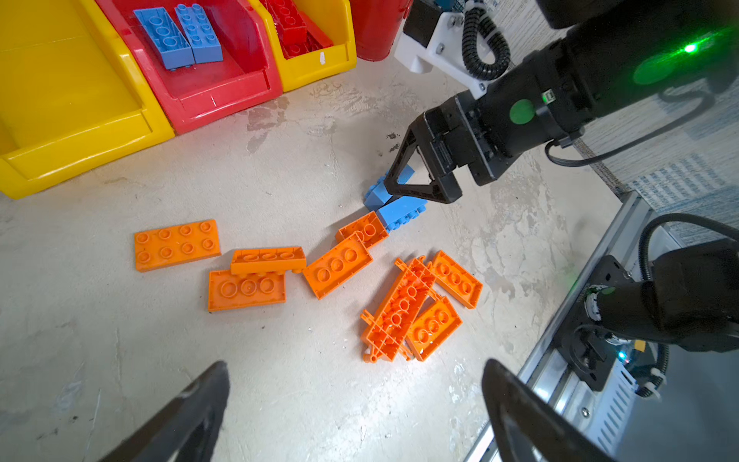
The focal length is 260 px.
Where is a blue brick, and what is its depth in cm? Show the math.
Location: (173, 49)
Edges: (152, 43), (178, 28)
Size in pixels = √((178 − 152)² + (43 − 28)²) = 30 px
Actual size ≈ 3.2 cm
Depth = focal length × actual size / size in pixels = 260 × 3.2 / 30 = 27.7 cm
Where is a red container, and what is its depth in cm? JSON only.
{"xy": [201, 93], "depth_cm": 25.2}
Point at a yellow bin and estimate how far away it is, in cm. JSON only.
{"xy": [81, 111], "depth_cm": 25.3}
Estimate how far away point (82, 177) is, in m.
0.235
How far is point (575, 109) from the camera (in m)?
0.164
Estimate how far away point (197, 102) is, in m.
0.251
